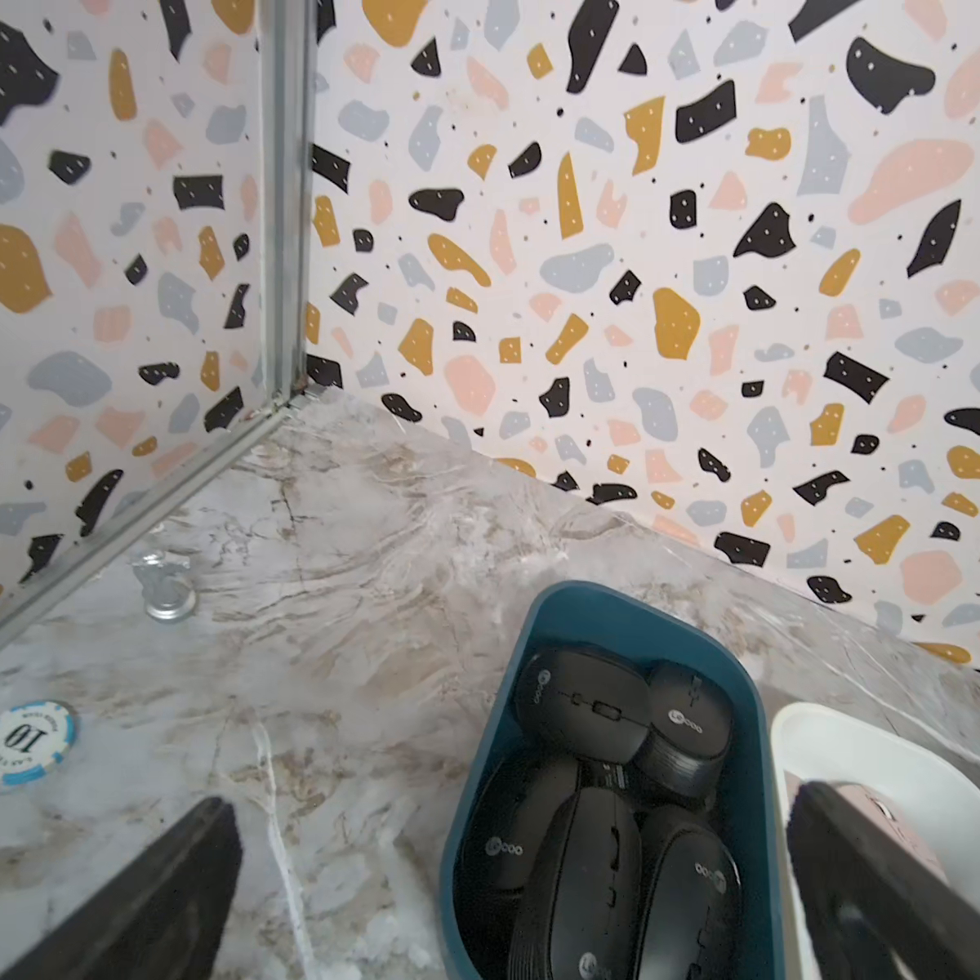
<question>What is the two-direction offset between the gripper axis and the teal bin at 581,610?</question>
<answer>Right by 56 millimetres and down by 153 millimetres.</answer>
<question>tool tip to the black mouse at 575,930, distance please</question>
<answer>Around 188 millimetres.</answer>
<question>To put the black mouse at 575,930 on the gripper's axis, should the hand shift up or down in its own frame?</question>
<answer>Down.</answer>
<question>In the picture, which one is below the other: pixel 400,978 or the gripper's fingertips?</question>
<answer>Pixel 400,978.</answer>
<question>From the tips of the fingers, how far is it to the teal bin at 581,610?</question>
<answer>Around 309 millimetres.</answer>
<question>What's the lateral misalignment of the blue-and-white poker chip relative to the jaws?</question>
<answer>Left by 249 millimetres.</answer>
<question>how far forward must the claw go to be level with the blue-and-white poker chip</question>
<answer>Around 146 millimetres.</answer>
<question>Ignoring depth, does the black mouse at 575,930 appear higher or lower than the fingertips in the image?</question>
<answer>Lower.</answer>
